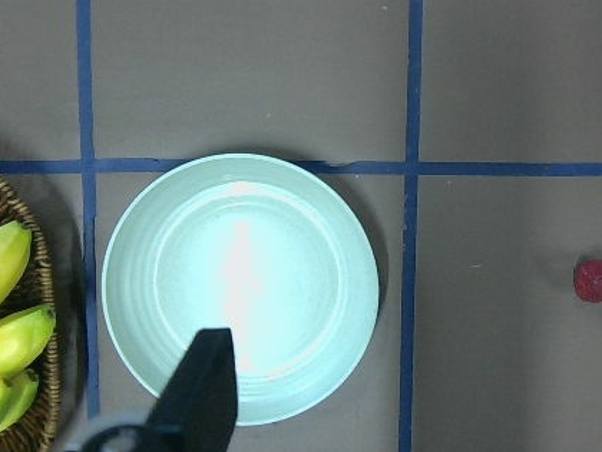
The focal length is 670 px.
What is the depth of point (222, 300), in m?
0.502
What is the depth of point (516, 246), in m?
0.506
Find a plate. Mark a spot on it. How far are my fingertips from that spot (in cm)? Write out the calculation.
Where the fingertips would meet: pixel (435, 341), depth ≈ 15.9 cm
Plate: pixel (237, 241), depth ≈ 49.7 cm
Ahead = object depth − fingertip depth = 49.7 − 15.9 = 33.8 cm
Right of the fingertips ≈ -12.3 cm
Down from the fingertips ≈ 0.8 cm
Total distance = √(ahead² + right² + down²) = √(33.8² + (-12.3)² + 0.8²) = 36.0 cm
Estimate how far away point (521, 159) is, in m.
0.499
